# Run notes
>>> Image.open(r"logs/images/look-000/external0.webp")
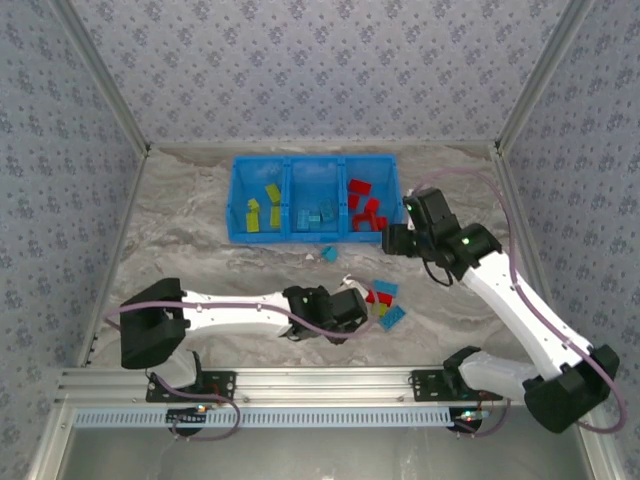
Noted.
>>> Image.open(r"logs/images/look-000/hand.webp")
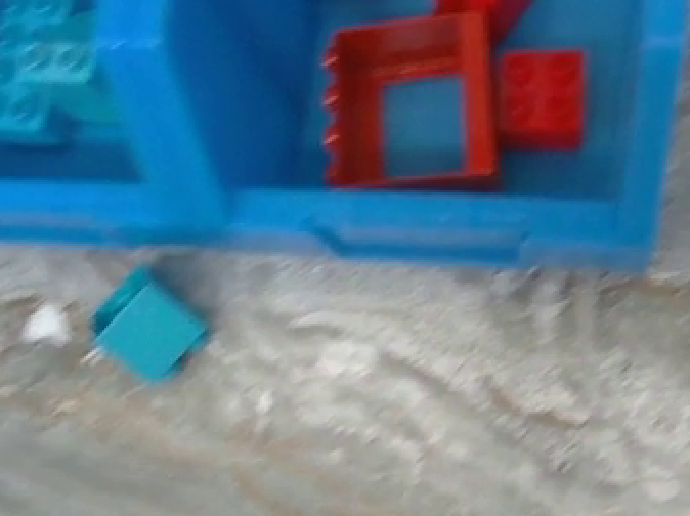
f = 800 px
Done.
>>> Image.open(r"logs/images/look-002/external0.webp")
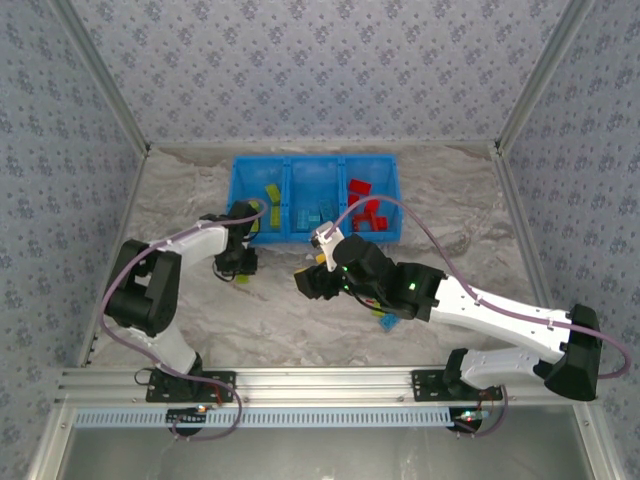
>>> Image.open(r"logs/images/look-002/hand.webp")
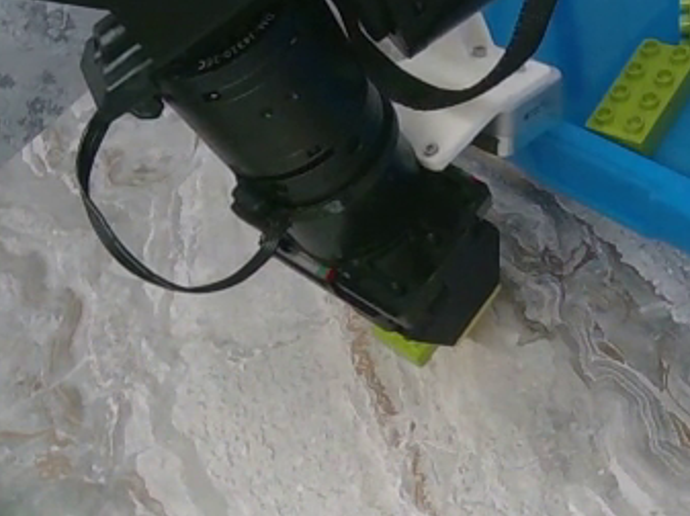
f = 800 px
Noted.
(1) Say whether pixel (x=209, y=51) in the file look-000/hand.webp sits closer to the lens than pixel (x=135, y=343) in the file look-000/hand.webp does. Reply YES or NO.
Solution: YES
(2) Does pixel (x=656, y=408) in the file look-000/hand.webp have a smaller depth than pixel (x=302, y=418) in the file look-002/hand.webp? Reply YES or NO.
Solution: YES
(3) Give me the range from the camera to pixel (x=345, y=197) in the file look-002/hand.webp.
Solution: 0.272 m
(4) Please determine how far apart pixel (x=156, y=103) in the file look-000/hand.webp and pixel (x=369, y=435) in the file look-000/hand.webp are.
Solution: 0.140 m
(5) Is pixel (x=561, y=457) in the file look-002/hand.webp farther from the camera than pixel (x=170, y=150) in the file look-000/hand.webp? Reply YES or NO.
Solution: YES
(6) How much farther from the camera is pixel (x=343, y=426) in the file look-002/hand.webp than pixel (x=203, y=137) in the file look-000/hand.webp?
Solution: 0.116 m
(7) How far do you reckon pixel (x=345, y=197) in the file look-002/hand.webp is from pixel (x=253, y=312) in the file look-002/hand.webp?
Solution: 0.179 m
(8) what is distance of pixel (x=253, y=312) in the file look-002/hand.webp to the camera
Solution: 0.437 m
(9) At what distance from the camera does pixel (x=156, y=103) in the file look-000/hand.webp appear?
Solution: 0.250 m
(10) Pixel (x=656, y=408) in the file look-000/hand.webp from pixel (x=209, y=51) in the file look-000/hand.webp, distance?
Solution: 0.194 m
